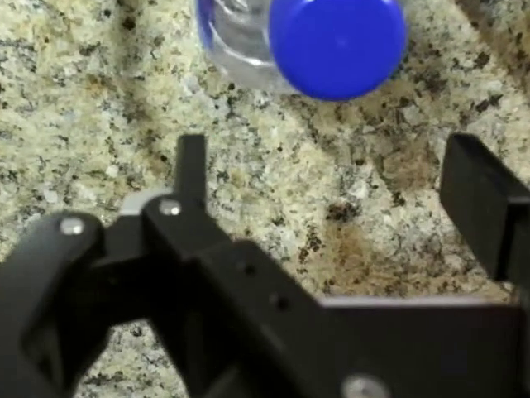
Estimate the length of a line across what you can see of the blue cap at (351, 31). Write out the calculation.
Physical size: about 2.9 cm
Edge pixels: (269, 31), (406, 31)
Apparent size = 406 - 269 = 137 px
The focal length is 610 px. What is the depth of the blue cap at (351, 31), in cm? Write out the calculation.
Distance from the camera = focal length * physical size / apparent size = 610 * 2.9 / 137 = 12.9 cm
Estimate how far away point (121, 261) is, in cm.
11.4
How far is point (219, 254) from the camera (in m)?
0.100
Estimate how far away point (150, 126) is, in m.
0.336
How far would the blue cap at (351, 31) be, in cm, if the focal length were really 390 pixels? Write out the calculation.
Distance from the camera = focal length * physical size / apparent size = 390 * 2.9 / 137 = 8.3 cm
